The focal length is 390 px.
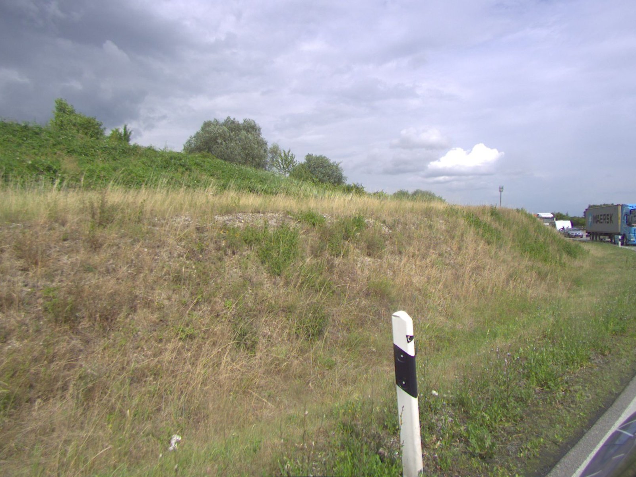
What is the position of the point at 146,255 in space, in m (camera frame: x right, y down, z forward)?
(-2.66, 0.25, 6.07)

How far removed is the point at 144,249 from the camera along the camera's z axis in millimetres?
6161

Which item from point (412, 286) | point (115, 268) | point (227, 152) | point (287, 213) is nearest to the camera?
point (115, 268)

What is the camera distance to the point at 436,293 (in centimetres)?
879

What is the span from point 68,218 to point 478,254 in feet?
37.4

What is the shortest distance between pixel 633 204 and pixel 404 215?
119 feet

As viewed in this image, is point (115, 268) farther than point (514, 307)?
No

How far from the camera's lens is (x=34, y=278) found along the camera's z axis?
4985 mm

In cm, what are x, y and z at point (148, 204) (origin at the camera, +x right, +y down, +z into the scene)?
(-347, -67, 801)

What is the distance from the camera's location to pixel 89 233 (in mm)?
5909

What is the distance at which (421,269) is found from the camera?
9.83 metres

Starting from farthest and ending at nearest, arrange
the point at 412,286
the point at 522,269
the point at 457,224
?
1. the point at 457,224
2. the point at 522,269
3. the point at 412,286

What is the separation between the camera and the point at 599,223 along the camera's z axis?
156ft

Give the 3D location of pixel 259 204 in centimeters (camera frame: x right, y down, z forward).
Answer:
(-137, -75, 918)

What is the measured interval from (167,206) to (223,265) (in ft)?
6.76

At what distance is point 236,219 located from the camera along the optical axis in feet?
27.2

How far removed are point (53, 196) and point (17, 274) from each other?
9.36 feet

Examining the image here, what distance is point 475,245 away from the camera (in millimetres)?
13186

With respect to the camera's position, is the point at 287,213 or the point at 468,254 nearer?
the point at 287,213

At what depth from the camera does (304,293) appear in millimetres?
6819

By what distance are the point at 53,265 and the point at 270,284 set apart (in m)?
3.12

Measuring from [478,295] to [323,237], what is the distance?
4.37m

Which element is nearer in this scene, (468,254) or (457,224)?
(468,254)
